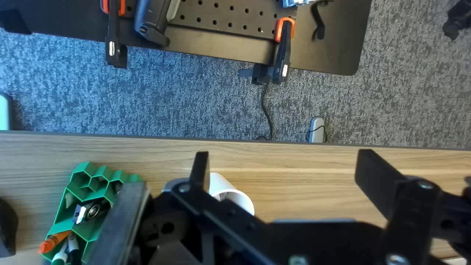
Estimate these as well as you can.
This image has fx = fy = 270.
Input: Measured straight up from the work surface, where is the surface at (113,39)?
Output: 2.1 centimeters.
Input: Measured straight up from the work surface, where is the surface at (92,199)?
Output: 5.2 centimeters.
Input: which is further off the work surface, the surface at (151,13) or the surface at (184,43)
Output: The surface at (151,13).
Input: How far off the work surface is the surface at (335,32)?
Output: 1.8 centimeters.
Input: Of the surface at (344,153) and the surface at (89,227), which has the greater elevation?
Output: The surface at (89,227).
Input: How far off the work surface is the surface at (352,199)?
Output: 0.0 centimeters.
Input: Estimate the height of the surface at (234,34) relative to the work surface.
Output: 2.3 centimeters.
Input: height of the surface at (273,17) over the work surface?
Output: 3.2 centimeters.
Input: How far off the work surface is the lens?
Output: 46.3 centimeters.
